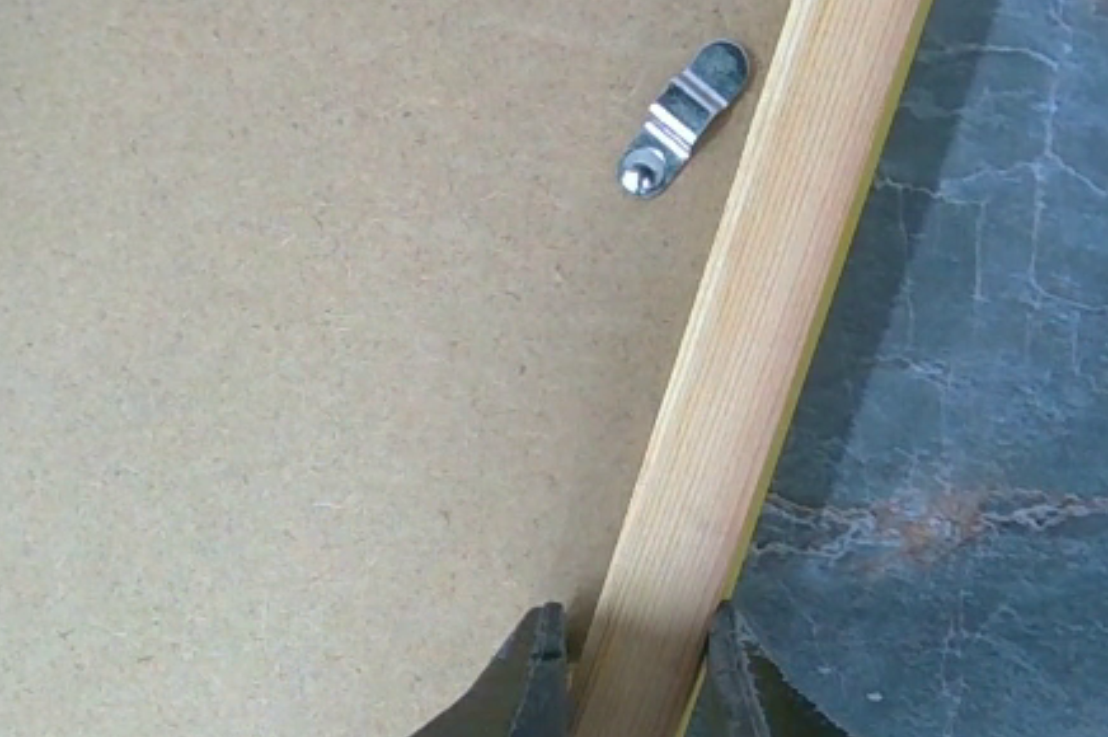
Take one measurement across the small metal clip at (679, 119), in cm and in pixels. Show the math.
Actual size ~ 2.5 cm
Opposite edges: (626, 188), (739, 44)
Size in pixels = sqrt((739 - 626)**2 + (188 - 44)**2) = 183 px
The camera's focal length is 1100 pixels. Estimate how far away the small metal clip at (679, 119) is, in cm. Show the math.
Depth = focal length * actual size / size in pixels = 1100 * 2.5 / 183 = 15.0 cm
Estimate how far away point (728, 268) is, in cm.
14.2
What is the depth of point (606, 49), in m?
0.155
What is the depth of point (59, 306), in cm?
17.2
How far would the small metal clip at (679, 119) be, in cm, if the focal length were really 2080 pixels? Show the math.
Depth = focal length * actual size / size in pixels = 2080 * 2.5 / 183 = 28.4 cm
